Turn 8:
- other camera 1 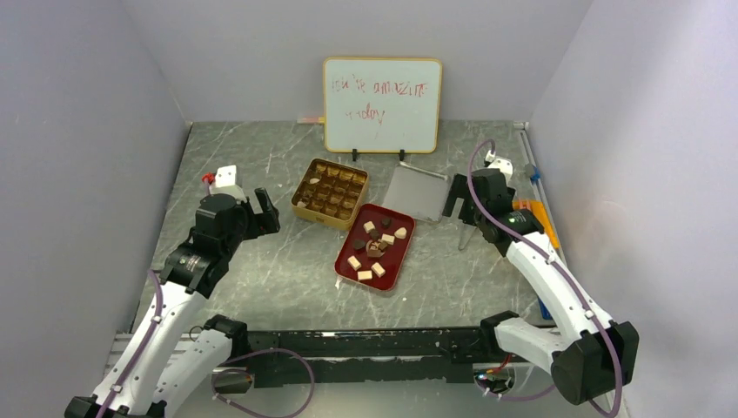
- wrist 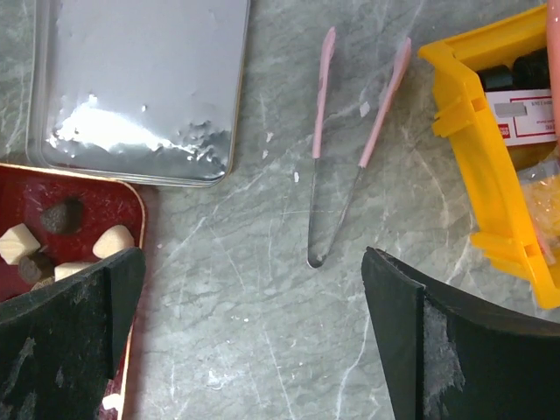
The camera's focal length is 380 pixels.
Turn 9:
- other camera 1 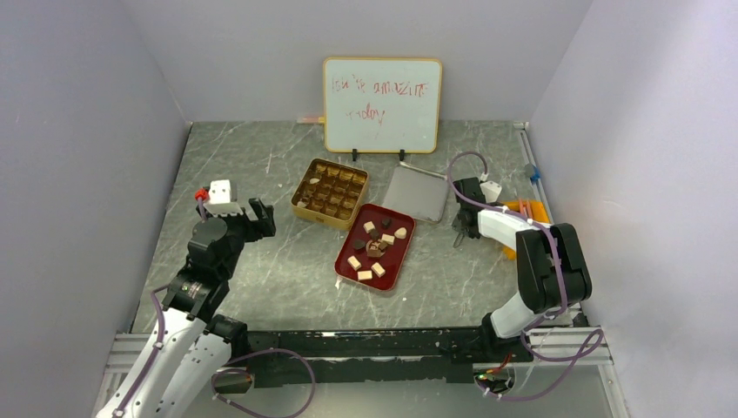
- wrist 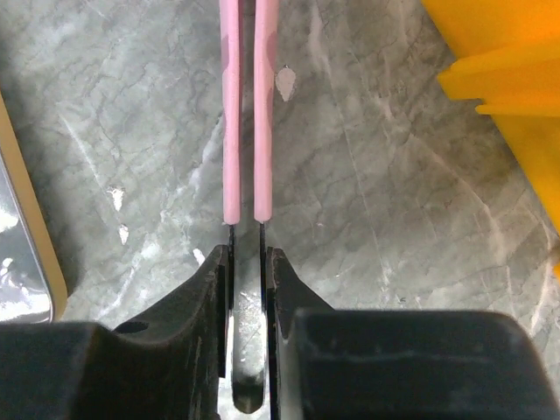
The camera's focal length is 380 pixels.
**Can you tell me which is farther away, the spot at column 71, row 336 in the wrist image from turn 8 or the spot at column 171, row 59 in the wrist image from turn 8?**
the spot at column 171, row 59 in the wrist image from turn 8

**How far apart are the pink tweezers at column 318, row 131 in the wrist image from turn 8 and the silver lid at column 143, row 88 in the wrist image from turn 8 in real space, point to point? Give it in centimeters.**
16 centimeters

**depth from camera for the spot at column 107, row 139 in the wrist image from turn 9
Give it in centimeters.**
14 centimeters

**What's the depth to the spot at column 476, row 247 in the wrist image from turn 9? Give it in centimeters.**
15 centimeters

